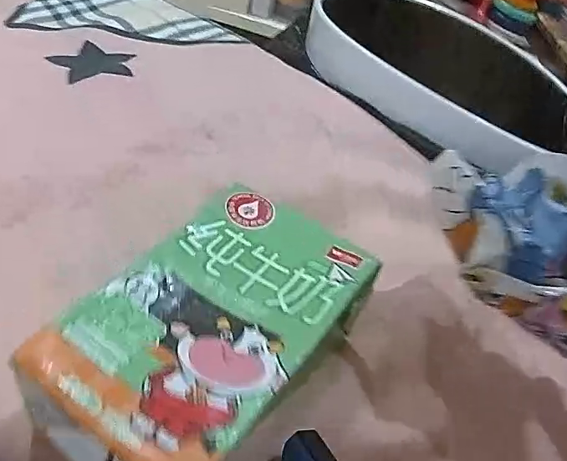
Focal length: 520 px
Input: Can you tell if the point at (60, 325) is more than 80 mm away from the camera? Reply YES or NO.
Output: YES
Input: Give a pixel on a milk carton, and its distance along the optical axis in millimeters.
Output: (198, 358), 100 mm
